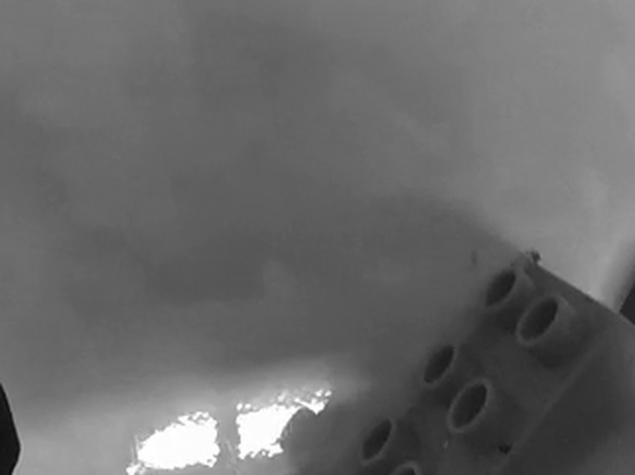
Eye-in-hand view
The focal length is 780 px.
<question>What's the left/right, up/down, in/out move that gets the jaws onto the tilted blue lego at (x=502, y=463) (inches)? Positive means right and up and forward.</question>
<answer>+0.8, -0.7, +0.3</answer>
